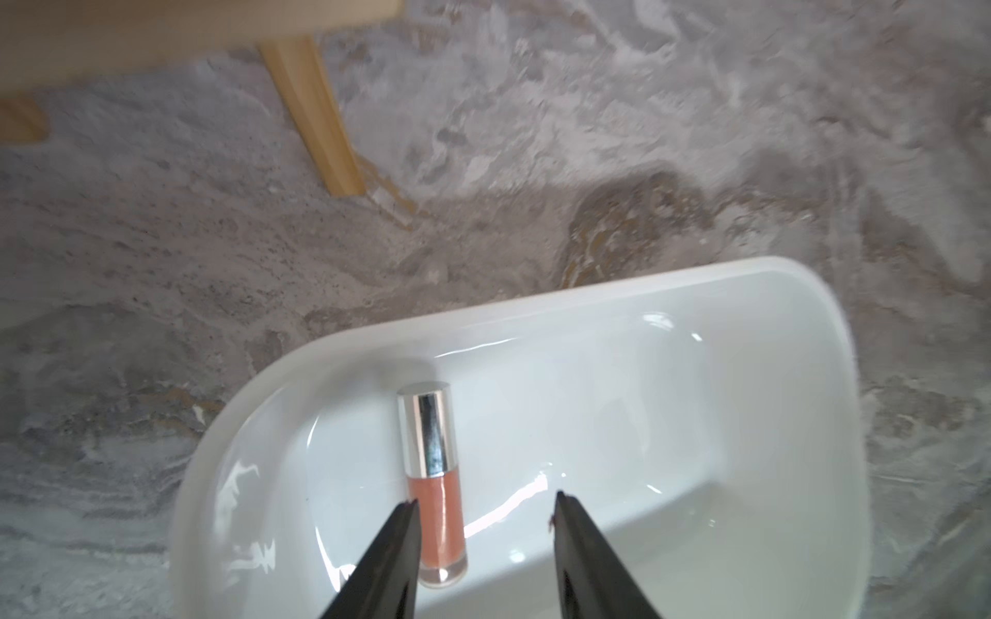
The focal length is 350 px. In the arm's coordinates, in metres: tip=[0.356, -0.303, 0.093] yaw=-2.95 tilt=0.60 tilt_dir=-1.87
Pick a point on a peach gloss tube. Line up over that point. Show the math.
Peach gloss tube: at (431, 480)
Going straight down, the gripper lands at: (452, 459)
Error right in the image ≈ -0.008 m
Error up in the image ≈ -0.007 m
Image right, in the arm's axes = (cos(yaw), sin(yaw)) = (cos(-2.95), sin(-2.95)) = (-0.982, -0.190)
Image up, in the arm's axes = (-sin(yaw), cos(yaw)) = (0.190, -0.982)
Move = error right × image right + error up × image up = -0.008 × (-0.982, -0.190) + (-0.007) × (0.190, -0.982) = (0.007, 0.008) m
New position = tip + move = (0.356, -0.303) + (0.007, 0.008) = (0.363, -0.295) m
Length of the move = √(0.007² + 0.008²) = 0.011 m
Lined up before moving (within 0.02 m)? 0.011 < 0.02, so yes
